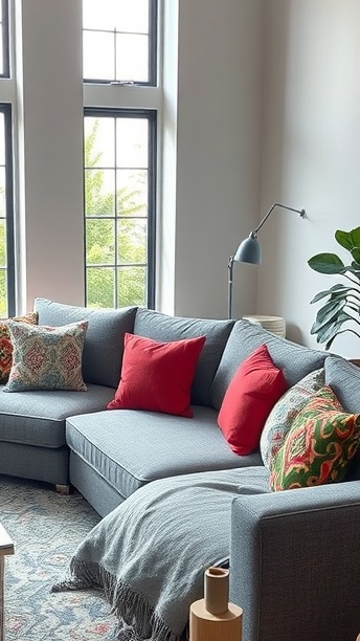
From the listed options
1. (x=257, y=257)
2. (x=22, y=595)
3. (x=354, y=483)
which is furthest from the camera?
(x=257, y=257)

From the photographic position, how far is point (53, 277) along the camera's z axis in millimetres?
5212

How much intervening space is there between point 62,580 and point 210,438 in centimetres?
84

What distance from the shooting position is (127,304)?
5.60 metres

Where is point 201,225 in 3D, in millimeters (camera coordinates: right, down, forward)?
(131, -583, 5475)

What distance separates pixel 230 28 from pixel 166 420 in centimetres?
270

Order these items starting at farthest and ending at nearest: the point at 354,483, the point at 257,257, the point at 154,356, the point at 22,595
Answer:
the point at 257,257 → the point at 154,356 → the point at 22,595 → the point at 354,483

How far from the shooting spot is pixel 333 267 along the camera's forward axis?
13.6 feet

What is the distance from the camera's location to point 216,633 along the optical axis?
206cm

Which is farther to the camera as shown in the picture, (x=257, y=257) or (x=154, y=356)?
(x=257, y=257)

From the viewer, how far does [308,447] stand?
272 cm

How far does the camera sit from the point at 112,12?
209 inches

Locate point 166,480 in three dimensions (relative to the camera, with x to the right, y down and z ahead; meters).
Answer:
(-0.05, 0.57, 3.15)

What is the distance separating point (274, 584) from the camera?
235 cm

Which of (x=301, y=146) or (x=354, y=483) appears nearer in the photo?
(x=354, y=483)

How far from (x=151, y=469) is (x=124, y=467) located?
0.14m

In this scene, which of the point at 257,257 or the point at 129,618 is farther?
the point at 257,257

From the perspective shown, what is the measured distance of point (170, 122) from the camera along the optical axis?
5.41 metres

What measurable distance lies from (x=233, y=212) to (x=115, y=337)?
1.48 metres

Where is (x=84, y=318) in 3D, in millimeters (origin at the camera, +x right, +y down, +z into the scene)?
(-497, -8, 4582)

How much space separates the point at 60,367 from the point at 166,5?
95.3 inches

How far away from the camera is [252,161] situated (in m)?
5.57

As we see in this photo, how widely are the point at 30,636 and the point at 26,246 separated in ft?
8.97
